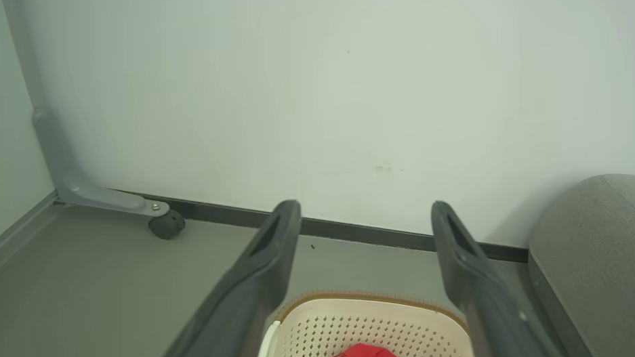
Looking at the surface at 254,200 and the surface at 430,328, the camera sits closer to the surface at 430,328.
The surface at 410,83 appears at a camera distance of 0.58 m.
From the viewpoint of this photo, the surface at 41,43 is 0.61 m away.
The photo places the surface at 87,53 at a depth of 0.61 m.
